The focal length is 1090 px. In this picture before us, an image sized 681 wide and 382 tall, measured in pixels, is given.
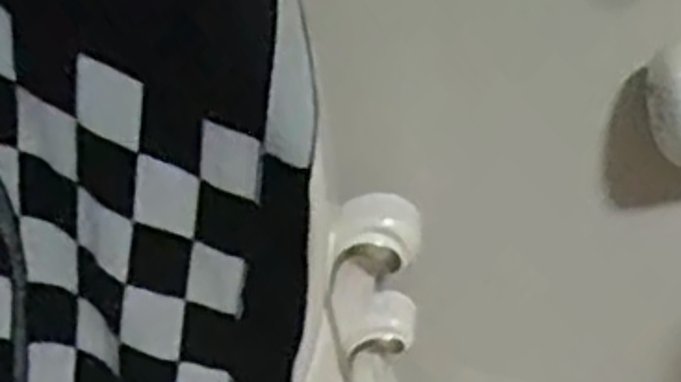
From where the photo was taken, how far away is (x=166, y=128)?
0.56m

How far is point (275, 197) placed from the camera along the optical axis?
57.0 centimetres

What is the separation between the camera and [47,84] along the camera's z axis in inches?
21.90

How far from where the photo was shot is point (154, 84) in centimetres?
54.5

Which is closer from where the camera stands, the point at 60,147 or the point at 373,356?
the point at 60,147

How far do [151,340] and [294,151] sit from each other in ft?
0.44

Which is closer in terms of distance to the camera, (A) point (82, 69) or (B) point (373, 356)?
(A) point (82, 69)

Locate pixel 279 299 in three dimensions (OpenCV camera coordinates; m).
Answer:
(-0.033, 0.059, 0.596)

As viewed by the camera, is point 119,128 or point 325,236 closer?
point 119,128

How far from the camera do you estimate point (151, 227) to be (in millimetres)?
573

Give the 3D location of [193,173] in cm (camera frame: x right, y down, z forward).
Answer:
(-7.6, -0.9, 57.0)

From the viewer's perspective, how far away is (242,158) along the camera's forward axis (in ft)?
1.83

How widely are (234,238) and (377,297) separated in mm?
106

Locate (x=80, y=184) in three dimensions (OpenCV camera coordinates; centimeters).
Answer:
(-13.2, -0.3, 56.3)

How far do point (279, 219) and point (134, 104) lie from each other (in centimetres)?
9.5

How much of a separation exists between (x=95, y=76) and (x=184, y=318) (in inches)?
5.57

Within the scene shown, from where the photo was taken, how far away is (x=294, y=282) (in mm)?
595

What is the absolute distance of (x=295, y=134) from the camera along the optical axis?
0.55 m

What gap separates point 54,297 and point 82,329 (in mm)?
26

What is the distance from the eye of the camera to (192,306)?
0.59m

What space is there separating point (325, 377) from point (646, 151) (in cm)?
23.7
